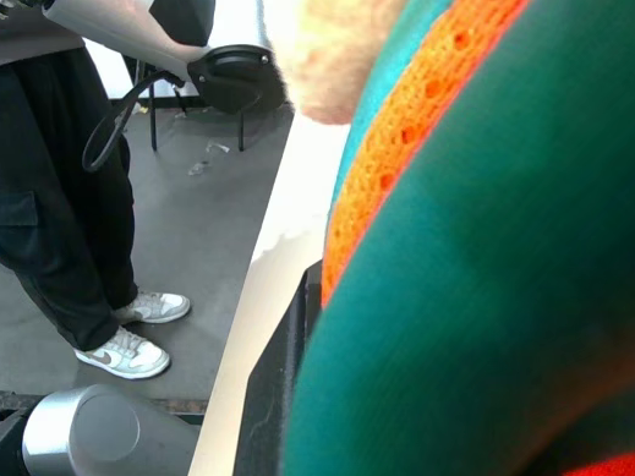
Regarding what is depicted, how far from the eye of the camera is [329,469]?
62 mm

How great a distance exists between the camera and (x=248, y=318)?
0.35m

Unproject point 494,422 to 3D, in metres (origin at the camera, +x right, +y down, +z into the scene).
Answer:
(0.022, 0.023, 0.061)

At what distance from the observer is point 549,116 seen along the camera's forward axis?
0.169ft

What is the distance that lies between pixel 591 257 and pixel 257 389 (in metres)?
0.05

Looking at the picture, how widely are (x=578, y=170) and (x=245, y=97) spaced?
0.998ft

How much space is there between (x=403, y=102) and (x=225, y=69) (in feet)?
0.90

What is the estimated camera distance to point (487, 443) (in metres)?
0.06

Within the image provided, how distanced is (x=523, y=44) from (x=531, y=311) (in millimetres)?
31

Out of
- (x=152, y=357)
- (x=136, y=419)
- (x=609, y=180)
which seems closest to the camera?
(x=609, y=180)

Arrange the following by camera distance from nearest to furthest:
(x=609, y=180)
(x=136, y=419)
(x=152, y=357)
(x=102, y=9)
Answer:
(x=609, y=180), (x=102, y=9), (x=136, y=419), (x=152, y=357)

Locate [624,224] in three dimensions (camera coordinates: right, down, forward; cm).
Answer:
(3.5, -0.2, 5.3)

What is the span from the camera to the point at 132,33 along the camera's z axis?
11.25 inches

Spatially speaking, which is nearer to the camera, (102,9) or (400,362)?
(400,362)

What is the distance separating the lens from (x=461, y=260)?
5.6 centimetres

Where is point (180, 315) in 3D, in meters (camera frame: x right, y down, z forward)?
(-0.411, 0.231, 1.459)

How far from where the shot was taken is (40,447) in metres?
0.36

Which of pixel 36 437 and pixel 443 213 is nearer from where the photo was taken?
pixel 443 213

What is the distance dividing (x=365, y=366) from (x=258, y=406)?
23 millimetres

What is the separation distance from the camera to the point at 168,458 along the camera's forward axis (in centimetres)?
41.4

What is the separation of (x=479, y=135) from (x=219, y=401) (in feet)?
0.91

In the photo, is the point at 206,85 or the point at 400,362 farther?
the point at 206,85

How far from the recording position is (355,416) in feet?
0.20
